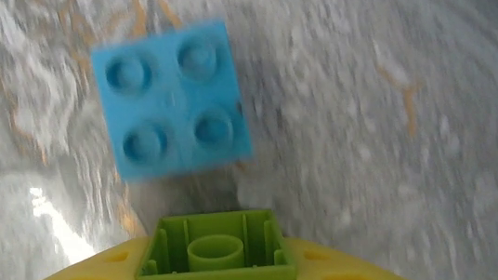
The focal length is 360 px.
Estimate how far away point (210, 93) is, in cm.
8.2
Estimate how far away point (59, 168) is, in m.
0.104
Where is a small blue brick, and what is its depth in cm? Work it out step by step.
Pixel: (169, 92)
Opposite edges: (156, 36), (187, 171)
Size in the image = √((187 - 156)² + (171 - 36)²) = 139 px
True size ≈ 3.1 cm
Distance from the camera = focal length × true size / size in the image = 360 × 3.1 / 139 = 8.0 cm
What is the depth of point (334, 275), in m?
0.070
